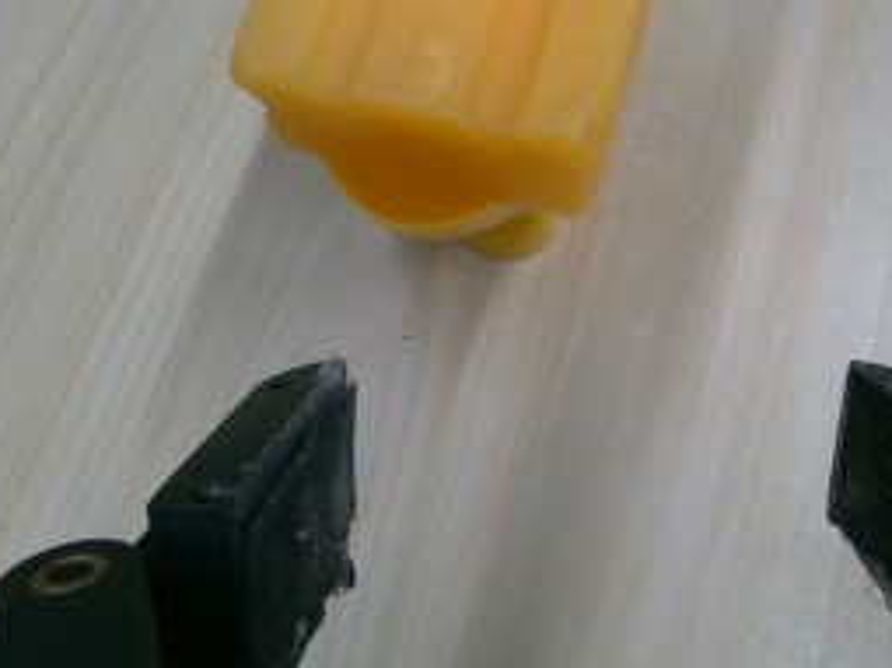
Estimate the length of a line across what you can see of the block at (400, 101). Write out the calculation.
True span ≈ 6.7 cm
Edge pixels: (260, 101), (620, 101)
Apparent span = 620 − 260 = 360 px
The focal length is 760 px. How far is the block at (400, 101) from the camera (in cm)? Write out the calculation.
Distance from the camera = focal length × true span / apparent span = 760 × 6.7 / 360 = 14.1 cm
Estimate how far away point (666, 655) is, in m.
0.187
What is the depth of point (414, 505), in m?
0.199
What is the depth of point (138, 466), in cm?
20.5
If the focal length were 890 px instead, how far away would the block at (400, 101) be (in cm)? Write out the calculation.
Distance from the camera = focal length × true span / apparent span = 890 × 6.7 / 360 = 16.6 cm
